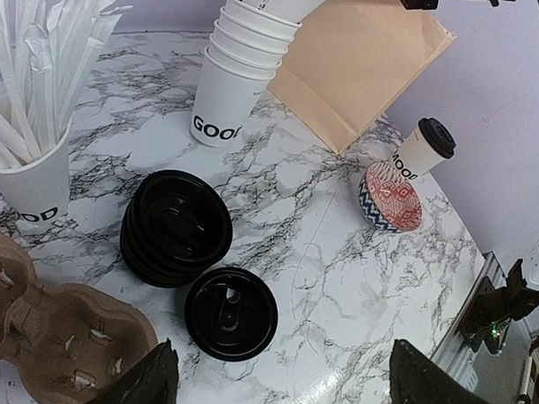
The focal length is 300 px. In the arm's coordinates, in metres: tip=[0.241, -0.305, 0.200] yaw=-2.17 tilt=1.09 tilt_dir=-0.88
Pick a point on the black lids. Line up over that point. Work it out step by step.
Black lids: at (178, 227)
Spot straight below the gripper: (186, 369)
Error right in the image ≈ -0.031 m
Error up in the image ≈ 0.112 m
Image right, in the arm's axes = (cos(yaw), sin(yaw)) = (cos(-2.17), sin(-2.17)) = (-0.564, -0.826)
Image up, in the arm's axes = (-sin(yaw), cos(yaw)) = (0.826, -0.564)
Move = error right × image right + error up × image up = -0.031 × (-0.564, -0.826) + 0.112 × (0.826, -0.564) = (0.110, -0.038) m
Goal = tip + move = (0.241, -0.305) + (0.110, -0.038) = (0.351, -0.343) m
Length of the move = √(0.110² + (-0.038)²) = 0.116 m
Lined up to begin with (within 0.02 m)? 0.116 ≥ 0.02, so no
